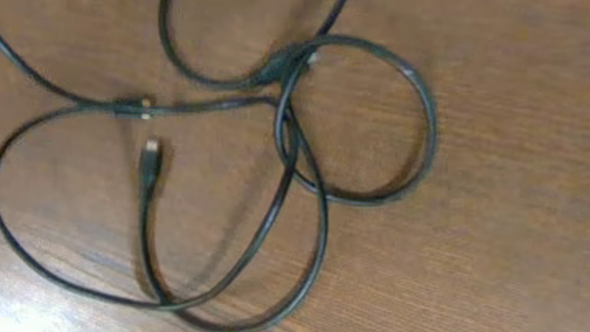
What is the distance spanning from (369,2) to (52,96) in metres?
0.275

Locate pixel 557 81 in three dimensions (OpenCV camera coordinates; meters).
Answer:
(0.164, -0.053, 0.330)

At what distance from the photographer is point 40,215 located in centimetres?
44.5

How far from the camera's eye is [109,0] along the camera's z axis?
45.1cm

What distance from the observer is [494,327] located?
323 millimetres

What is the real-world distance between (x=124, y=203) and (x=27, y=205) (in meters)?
0.096

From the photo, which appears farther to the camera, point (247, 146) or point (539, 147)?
point (247, 146)

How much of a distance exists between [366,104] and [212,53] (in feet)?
0.419

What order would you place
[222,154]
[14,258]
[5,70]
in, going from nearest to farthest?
[222,154] → [14,258] → [5,70]

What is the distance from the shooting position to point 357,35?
0.377 meters

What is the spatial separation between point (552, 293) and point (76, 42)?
40.8cm

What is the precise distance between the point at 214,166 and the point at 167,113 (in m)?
0.058

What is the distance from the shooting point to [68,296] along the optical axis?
0.426 meters

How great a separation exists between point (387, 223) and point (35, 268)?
28.8 centimetres

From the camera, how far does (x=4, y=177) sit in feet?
1.518

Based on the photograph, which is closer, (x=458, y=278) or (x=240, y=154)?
(x=458, y=278)

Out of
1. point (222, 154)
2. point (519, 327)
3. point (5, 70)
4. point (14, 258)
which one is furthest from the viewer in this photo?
point (5, 70)

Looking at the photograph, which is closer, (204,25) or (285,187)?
(285,187)

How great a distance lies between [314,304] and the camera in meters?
0.361

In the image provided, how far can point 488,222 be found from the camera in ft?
1.090

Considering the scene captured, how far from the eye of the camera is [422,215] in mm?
346

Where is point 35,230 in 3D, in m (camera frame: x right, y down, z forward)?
(-0.213, 0.053, 0.445)

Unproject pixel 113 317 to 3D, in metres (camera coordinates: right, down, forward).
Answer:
(-0.138, 0.116, 0.410)
